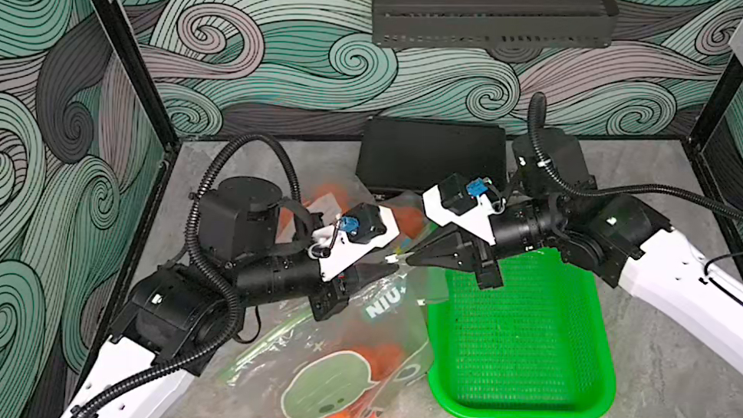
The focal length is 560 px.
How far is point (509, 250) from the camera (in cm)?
61.3
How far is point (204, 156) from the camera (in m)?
1.210
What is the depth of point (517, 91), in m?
1.195
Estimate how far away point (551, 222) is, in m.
0.598
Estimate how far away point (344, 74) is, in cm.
115.8
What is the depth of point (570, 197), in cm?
56.8
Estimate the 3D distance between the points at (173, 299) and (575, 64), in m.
0.930
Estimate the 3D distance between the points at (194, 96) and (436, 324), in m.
0.728
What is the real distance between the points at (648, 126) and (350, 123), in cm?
67.3
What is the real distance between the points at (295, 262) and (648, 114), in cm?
97.5
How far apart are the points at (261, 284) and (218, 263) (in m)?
0.055
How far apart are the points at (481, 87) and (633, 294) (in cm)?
72.9
